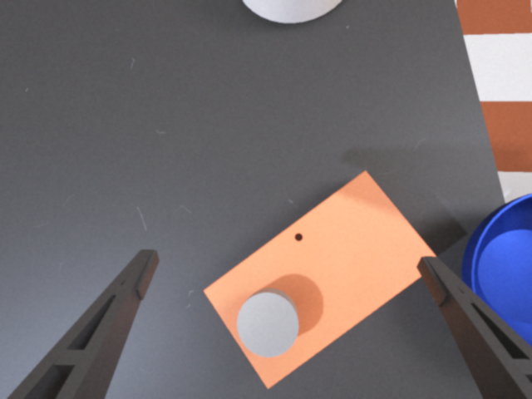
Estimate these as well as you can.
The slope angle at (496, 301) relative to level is 0°.
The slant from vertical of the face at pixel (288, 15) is 0°.
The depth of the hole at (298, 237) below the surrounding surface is 8 millimeters.
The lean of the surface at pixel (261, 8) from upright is 0°.
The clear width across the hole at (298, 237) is 5 millimeters.
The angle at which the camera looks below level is 81°.
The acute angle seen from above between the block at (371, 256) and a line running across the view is 36°.
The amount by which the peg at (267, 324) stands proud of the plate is 13 millimeters.
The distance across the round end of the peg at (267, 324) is 31 millimeters.
